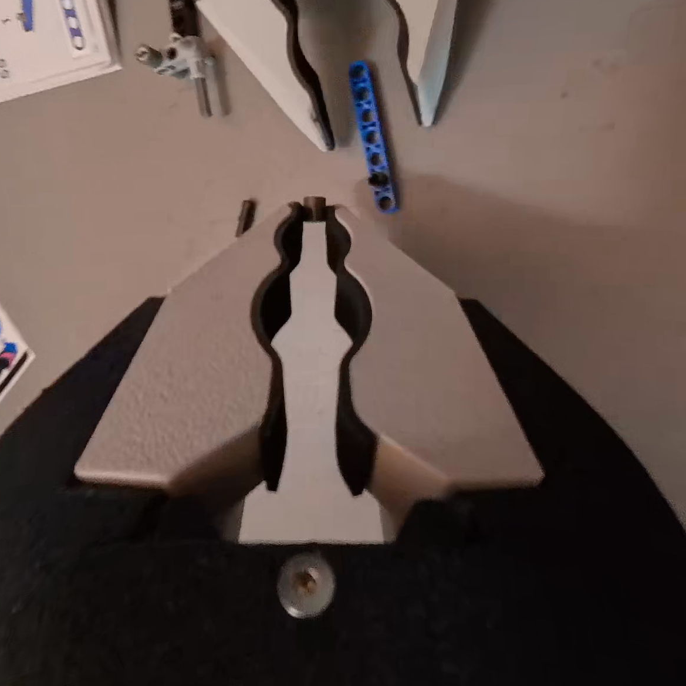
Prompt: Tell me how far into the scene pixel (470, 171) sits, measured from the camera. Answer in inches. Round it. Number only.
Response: 6

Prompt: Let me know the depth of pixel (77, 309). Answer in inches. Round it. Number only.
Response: 9

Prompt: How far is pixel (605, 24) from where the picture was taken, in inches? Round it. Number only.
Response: 5

